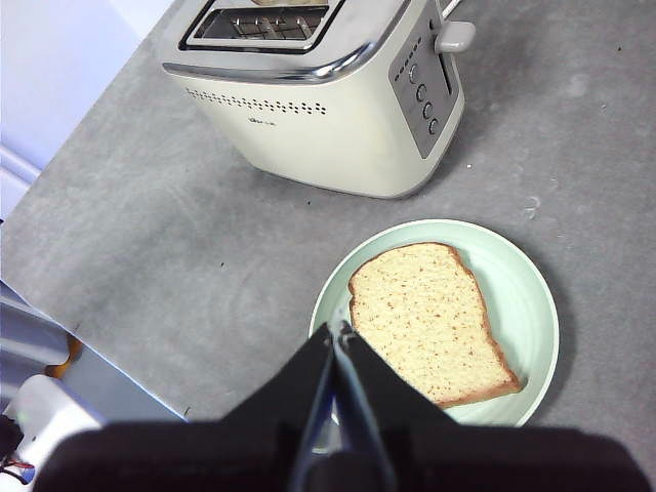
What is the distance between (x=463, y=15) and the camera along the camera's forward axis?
57.2 cm

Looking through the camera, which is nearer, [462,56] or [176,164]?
[462,56]

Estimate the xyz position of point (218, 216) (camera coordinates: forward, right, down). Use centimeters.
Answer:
(57.1, -14.5, -3.4)

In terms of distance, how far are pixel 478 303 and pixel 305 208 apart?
22.7cm

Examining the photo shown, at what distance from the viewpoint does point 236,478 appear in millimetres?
53

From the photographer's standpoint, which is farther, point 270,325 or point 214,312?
point 214,312

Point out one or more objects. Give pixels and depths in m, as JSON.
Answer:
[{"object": "mint-green plate", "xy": [528, 297], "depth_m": 0.368}, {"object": "cream toaster", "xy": [328, 114], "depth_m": 0.364}, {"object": "grey lever", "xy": [453, 38], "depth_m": 0.371}, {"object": "bread", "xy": [429, 319], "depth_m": 0.380}]

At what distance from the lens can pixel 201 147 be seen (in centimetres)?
65.7

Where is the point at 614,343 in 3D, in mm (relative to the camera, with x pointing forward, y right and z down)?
(337, 202, 72)

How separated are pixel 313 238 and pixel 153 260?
222 mm

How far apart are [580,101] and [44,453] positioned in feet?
2.158

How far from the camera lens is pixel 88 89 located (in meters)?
1.423

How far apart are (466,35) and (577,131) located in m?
0.149

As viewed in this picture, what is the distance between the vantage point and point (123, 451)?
0.053 m

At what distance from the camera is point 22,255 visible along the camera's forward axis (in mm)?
699

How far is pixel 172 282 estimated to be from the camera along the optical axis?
547mm

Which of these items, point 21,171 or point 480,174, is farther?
point 21,171

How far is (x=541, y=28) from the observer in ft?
1.674
